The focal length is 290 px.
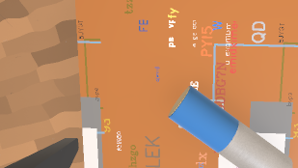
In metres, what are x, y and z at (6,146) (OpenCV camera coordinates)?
(-0.097, 0.042, 0.230)

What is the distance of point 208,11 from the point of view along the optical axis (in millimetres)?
155

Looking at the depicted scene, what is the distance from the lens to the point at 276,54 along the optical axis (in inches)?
6.05

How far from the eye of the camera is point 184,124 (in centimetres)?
15.4

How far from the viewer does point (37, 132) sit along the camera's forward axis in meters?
0.222

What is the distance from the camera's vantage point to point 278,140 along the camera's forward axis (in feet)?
0.545

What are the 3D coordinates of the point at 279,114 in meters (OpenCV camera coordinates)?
(0.075, 0.018, 0.162)

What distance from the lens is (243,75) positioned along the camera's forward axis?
6.31 inches

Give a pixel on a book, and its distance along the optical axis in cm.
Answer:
(257, 71), 15.8 cm

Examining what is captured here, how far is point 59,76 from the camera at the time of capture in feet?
0.684

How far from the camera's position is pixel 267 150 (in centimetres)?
15.2

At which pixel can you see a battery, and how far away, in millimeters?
[232,139], 150 millimeters
